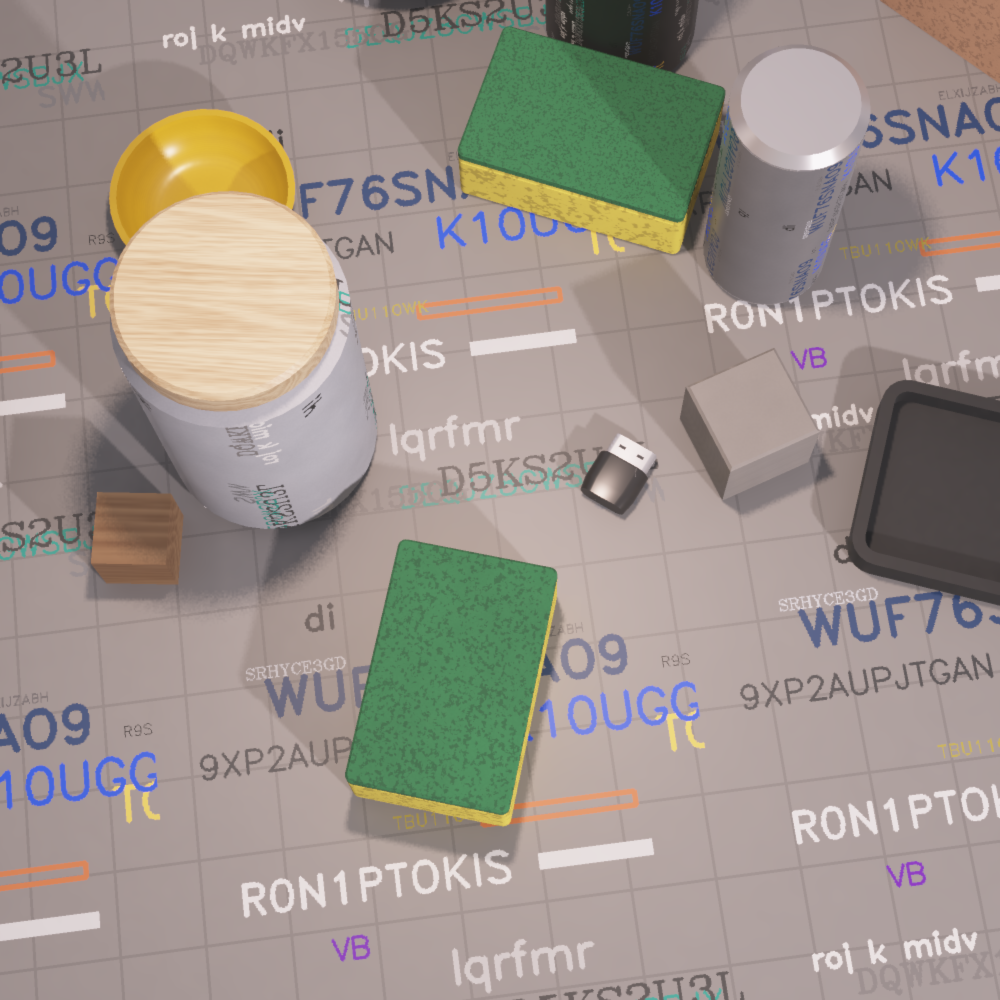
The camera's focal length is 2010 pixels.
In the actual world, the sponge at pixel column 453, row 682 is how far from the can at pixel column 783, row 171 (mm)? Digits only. 233
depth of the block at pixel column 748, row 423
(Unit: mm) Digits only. 811
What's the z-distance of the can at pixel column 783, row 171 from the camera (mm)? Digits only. 749
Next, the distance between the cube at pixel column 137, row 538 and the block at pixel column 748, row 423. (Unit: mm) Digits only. 251
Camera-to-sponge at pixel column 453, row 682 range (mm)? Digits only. 786
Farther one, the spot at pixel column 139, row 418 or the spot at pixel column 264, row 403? spot at pixel column 139, row 418
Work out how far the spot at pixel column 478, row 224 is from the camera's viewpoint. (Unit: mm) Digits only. 885
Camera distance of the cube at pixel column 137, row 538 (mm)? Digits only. 812
